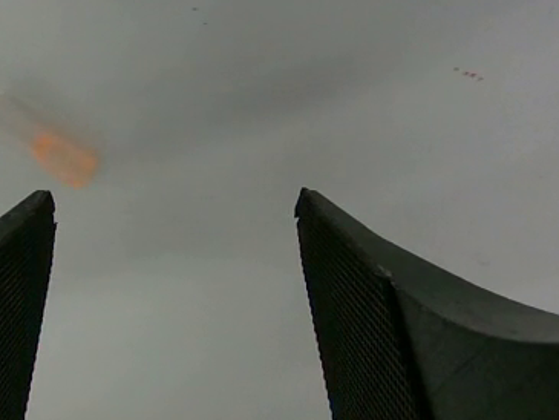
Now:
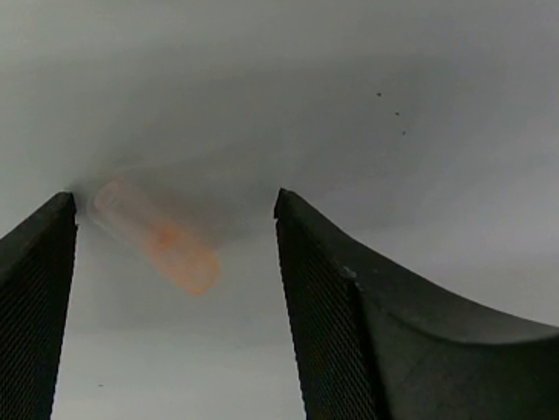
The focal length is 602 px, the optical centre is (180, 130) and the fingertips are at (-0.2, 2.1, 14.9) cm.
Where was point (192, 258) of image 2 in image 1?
[74, 159]
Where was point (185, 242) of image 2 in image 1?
[64, 145]
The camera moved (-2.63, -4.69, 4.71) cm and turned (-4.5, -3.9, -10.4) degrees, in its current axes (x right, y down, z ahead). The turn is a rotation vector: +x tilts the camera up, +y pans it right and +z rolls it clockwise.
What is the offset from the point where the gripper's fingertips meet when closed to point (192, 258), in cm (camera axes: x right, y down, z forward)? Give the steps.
Match in image 1: (74, 159)
Lens distortion: small
Corrected for the turn = (74, 159) rotated by (4.5, 3.9, 10.4) degrees = (116, 96)
Shift in y = 96 − 258 = -162 px
Pixels from centre = 96 − 130 = -34 px
Depth = (focal length × move down − pixels from centre × move ahead) ÷ shift = (602 × (-4.69) − (-34) × 4.71) ÷ (-162) = (-2823.38 − (-160.14)) ÷ (-162) = -2663.24 ÷ (-162) = 16.4 cm
Right of the camera = (x − centre x) × depth ÷ focal length = (192 − 180) × 16.4 ÷ 602 = 0.3 cm
Down from the camera = (y − centre y) × depth ÷ focal length = (258 − 130) × 16.4 ÷ 602 = 3.5 cm
From the fingertips = (right, down, depth) − fingertips = (0.3, 3.5, 16.4) − (-0.2, 2.1, 14.9) = (0.5, 1.4, 1.5) cm
Between the fingers? no
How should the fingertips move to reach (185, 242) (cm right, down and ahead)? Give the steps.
Match in image 1: (64, 145)
Lens distortion: small
Corrected for the turn = (64, 145) rotated by (4.5, 3.9, 10.4) degrees = (109, 81)
Shift in y = 81 − 242 = -161 px
Pixels from centre = 81 − 130 = -49 px
Depth = (focal length × move down − pixels from centre × move ahead) ÷ shift = (602 × (-4.69) − (-49) × 4.71) ÷ (-161) = (-2823.38 − (-230.79)) ÷ (-161) = -2592.59 ÷ (-161) = 16.1 cm
Right of the camera = (x − centre x) × depth ÷ focal length = (185 − 180) × 16.1 ÷ 602 = 0.1 cm
Down from the camera = (y − centre y) × depth ÷ focal length = (242 − 130) × 16.1 ÷ 602 = 3.0 cm
From the fingertips = (right, down, depth) − fingertips = (0.1, 3.0, 16.1) − (-0.2, 2.1, 14.9) = (0.3, 0.9, 1.2) cm
Between the fingers? maybe
